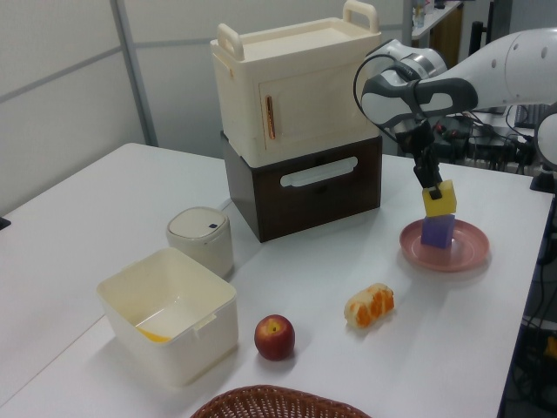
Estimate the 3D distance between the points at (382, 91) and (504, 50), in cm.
22.9
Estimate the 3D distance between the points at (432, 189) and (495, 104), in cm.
36.0
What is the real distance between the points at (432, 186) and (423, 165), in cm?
7.1
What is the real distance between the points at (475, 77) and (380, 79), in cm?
20.0
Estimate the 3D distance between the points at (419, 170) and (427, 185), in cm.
4.6
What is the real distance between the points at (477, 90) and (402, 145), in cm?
33.4
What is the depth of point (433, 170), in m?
1.158
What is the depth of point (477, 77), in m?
0.819
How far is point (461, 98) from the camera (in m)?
0.842
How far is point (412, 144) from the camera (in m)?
1.136
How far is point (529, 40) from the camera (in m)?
0.755
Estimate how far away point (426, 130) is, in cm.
112.8
